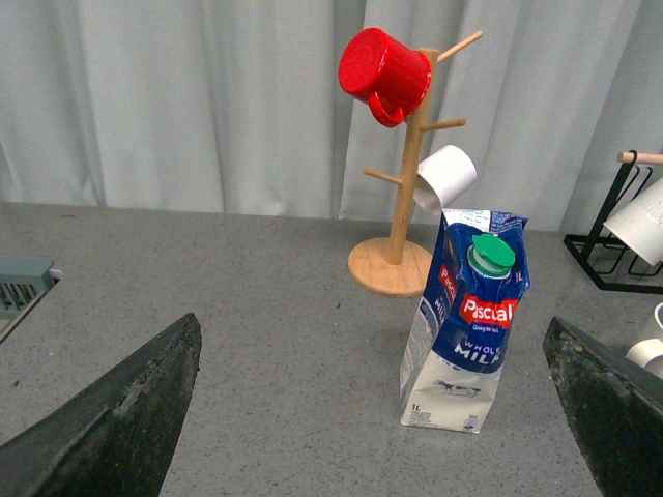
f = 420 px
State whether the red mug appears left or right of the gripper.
That's right.
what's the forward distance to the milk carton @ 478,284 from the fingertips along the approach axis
16.1 cm forward.
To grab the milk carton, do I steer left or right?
right
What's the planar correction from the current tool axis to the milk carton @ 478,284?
It's 9.3 cm right and 9.5 cm down in the gripper's frame.
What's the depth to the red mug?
I'd say 38.5 cm.
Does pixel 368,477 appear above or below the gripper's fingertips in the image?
In the image, pixel 368,477 is below the gripper's fingertips.
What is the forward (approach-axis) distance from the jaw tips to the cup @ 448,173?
The cup @ 448,173: 41.3 cm.
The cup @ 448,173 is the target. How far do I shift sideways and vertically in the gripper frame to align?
To line the gripper up with the cup @ 448,173 in its own frame, it should move 13.6 cm right and 10.1 cm down.
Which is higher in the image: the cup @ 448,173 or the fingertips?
The cup @ 448,173 is higher in the image.
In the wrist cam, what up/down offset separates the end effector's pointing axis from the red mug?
2.1 cm up.
